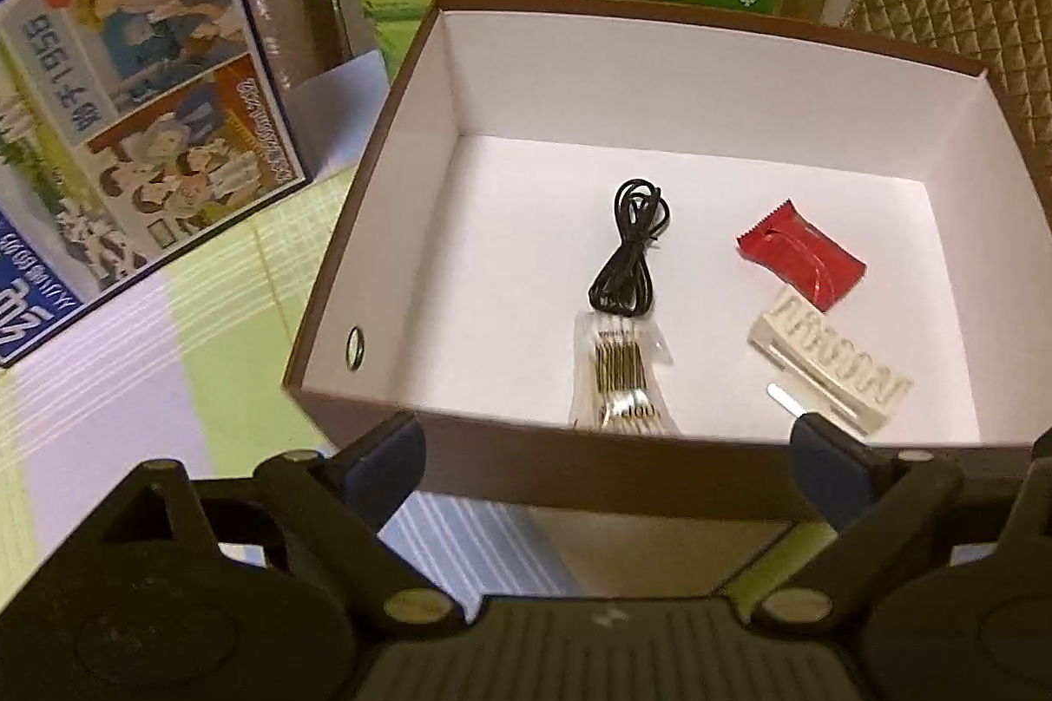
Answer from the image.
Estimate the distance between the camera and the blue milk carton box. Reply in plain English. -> I'd say 26.2 cm.
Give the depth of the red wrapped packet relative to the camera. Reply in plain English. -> That's 37.0 cm.
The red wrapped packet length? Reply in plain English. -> Looks like 7.0 cm.
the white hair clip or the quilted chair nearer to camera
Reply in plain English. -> The nearer one is the white hair clip.
